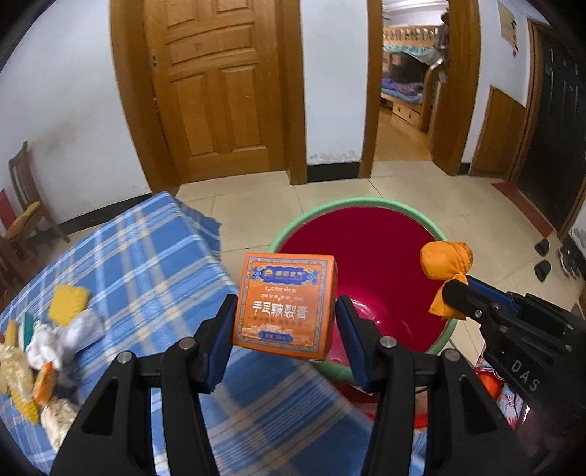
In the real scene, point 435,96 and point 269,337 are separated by 245 centimeters, point to point.
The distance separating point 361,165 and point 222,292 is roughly 135 centimeters.
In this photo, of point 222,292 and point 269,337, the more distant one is point 222,292.
